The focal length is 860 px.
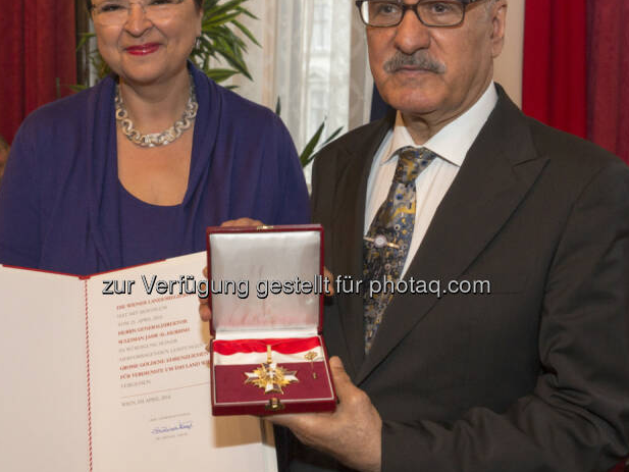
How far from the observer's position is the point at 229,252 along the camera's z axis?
130 cm

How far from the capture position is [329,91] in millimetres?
4384

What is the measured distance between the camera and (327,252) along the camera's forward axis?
1.53 m

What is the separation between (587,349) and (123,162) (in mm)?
1027

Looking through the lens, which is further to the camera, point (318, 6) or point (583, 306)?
point (318, 6)

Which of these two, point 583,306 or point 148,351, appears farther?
point 148,351

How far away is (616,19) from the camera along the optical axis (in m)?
3.02

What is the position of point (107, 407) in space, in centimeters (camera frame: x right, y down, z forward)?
(-36, 30, 150)

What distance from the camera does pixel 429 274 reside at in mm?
1349

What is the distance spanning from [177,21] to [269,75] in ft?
9.35

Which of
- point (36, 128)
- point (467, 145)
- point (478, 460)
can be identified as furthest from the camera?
point (36, 128)

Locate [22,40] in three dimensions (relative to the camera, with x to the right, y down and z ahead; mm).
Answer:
(-2223, -1492, 6475)

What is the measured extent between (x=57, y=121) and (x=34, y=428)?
645 mm

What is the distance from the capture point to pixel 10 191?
5.62 feet

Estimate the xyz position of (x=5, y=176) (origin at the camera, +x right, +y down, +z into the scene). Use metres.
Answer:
(-0.63, -0.12, 1.73)

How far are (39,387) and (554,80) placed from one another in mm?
2262

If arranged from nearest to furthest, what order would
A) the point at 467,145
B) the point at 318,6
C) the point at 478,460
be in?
the point at 478,460 → the point at 467,145 → the point at 318,6

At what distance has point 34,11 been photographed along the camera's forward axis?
6260 millimetres

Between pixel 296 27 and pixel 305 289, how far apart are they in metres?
3.38

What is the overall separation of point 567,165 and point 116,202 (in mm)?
882

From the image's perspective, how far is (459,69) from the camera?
1419 mm

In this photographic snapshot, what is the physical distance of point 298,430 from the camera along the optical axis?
3.94ft

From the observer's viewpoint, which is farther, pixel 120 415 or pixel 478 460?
pixel 120 415
